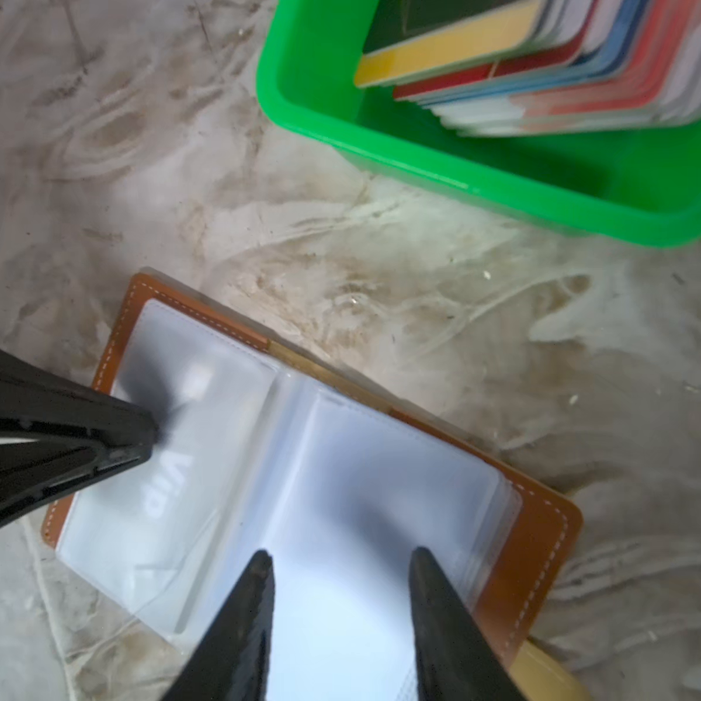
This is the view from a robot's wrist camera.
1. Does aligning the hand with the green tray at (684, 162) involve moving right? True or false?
true
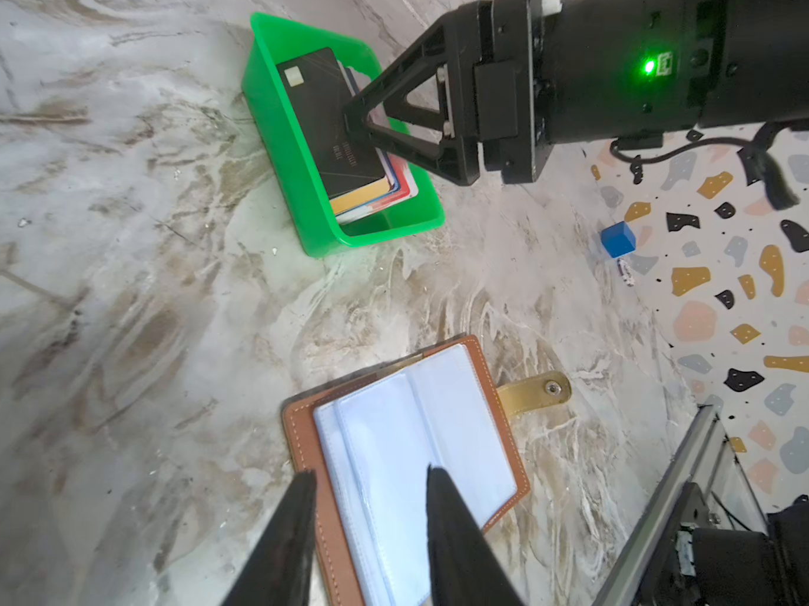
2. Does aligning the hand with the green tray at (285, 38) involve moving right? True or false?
false
